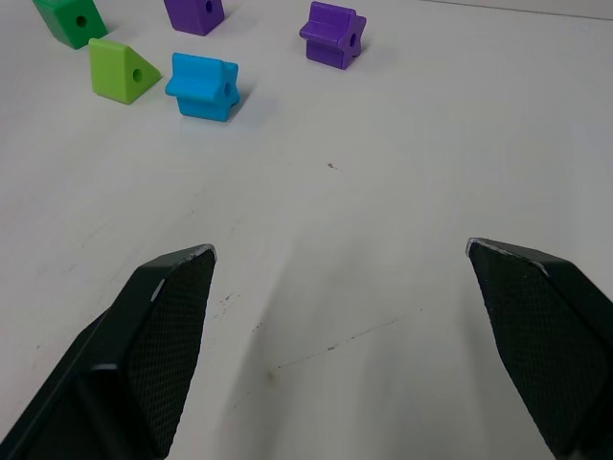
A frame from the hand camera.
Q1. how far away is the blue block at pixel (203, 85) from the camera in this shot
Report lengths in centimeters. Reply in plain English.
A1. The camera is separated from the blue block at pixel (203, 85) by 19.6 centimeters.

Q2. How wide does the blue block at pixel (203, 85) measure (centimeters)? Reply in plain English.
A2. Side to side, the width of the blue block at pixel (203, 85) is about 3.7 centimeters.

